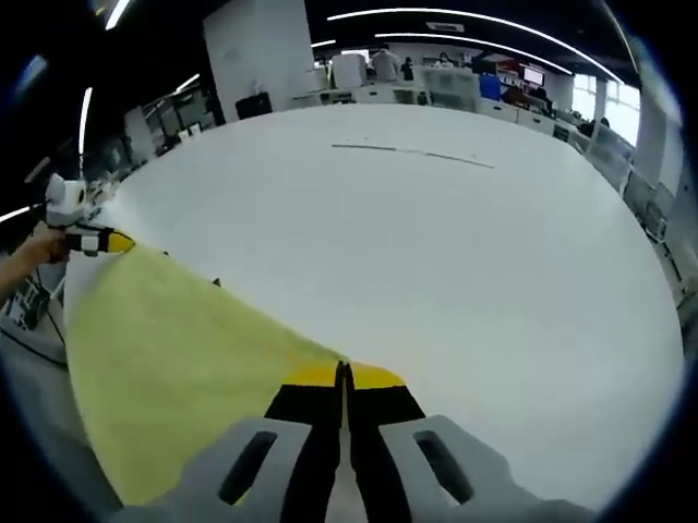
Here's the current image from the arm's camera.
Q: Any idea how far the spot at (350, 172) is from the spot at (313, 151), in mm? No need to be exact. Write numbers in words.
A: one hundred thirty-two millimetres
Q: Estimate how far the spot at (202, 265) lies from the spot at (241, 335) in the physical scene. (Unit: mm) No need to be exact. Write numbers in words.
A: one hundred eight millimetres
Q: What's nearer the camera in this picture, the spot at (350, 172) or the spot at (220, 238)?
A: the spot at (220, 238)
Q: How far does the spot at (448, 298) lie from the point of view of this shot, in mm? No need to be exact. Write numbers in words.
A: one hundred forty-seven millimetres
Q: With the spot at (241, 335) as zero, what's the depth of the spot at (313, 151), in mm? No need to be exact. Write numbers in words.
A: two hundred forty-four millimetres
Q: what depth is the spot at (202, 265) at
(Unit: mm) No need to be exact. Write numbers in words.
A: two hundred two millimetres
Q: Depth reading at the spot at (201, 248), in mm? No need to be exact. Write numbers in words.
A: two hundred twenty-two millimetres
Q: how far away is the spot at (220, 238) from the spot at (448, 298)
(Unit: mm) No need to be exact. Write numbers in words.
A: two hundred thirty-two millimetres
